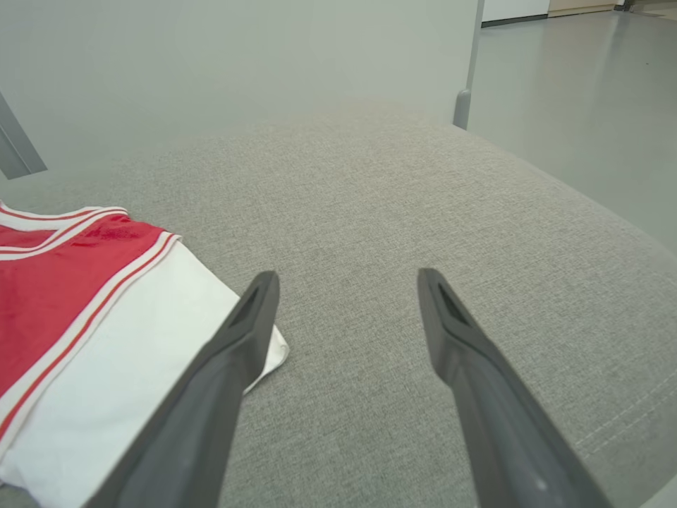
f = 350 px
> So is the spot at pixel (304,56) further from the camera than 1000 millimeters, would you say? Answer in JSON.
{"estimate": false}
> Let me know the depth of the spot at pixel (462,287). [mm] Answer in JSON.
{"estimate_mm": 220}
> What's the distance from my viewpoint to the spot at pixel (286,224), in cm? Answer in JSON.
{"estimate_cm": 26.7}
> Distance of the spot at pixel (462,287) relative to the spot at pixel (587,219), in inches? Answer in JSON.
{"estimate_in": 5.6}
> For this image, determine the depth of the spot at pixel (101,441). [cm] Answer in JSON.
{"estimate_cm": 15.3}
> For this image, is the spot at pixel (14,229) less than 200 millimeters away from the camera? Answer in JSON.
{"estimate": false}
